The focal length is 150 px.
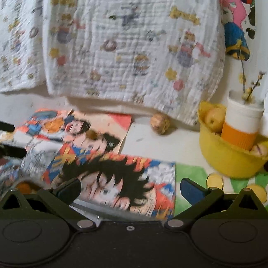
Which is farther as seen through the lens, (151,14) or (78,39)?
(78,39)

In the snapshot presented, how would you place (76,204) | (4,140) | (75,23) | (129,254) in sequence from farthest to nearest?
(4,140)
(75,23)
(76,204)
(129,254)

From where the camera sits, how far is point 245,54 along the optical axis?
0.900 feet

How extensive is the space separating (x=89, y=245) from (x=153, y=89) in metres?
0.362

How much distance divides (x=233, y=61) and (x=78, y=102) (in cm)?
44.7

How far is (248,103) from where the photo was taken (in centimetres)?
21.7

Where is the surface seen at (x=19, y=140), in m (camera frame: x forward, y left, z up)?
(0.352, 0.328, -0.015)

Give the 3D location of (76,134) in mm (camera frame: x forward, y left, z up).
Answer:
(400, 156, -1)

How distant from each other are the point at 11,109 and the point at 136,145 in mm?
627

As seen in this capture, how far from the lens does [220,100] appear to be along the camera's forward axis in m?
0.357

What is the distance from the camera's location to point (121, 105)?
0.421 m

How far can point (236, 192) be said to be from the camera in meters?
0.245

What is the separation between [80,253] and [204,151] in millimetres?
321

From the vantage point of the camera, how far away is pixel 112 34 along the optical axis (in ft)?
1.032

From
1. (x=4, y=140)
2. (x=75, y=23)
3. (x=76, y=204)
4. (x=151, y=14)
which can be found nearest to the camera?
(x=76, y=204)

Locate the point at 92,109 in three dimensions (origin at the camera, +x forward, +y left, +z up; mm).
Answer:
(458, 128, 76)

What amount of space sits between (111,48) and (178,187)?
34.5 cm

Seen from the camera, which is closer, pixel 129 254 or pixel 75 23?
pixel 129 254

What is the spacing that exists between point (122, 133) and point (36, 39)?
15.73 inches

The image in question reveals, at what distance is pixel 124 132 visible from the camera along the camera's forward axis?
41.4 centimetres

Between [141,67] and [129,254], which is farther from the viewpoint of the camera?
[141,67]

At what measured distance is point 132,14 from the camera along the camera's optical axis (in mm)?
278

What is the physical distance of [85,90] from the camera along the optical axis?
39.3 cm
